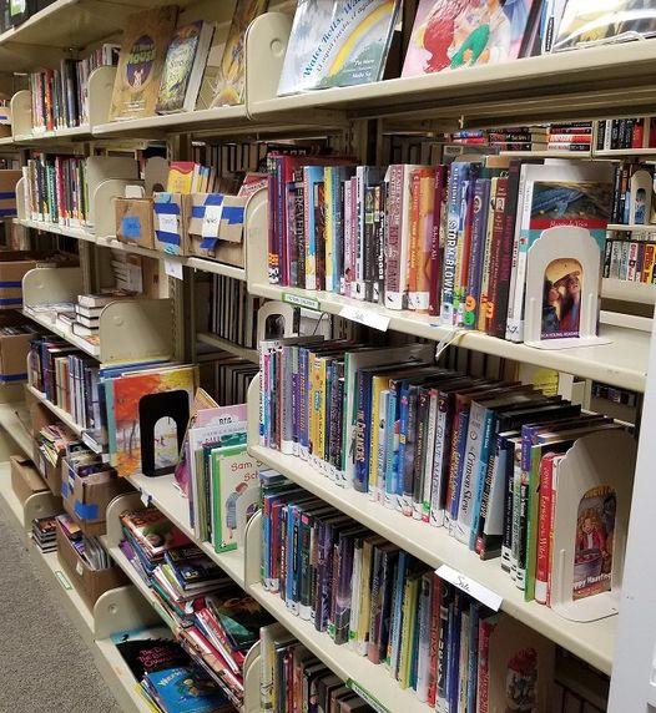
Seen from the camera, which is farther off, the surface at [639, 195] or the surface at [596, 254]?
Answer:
The surface at [639, 195].
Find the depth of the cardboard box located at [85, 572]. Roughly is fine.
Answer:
2.9 meters.
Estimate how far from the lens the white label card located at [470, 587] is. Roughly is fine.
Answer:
1.5 meters.
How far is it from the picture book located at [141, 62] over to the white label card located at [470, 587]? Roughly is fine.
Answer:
1.5 meters.
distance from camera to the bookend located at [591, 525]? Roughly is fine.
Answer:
1.5 meters.
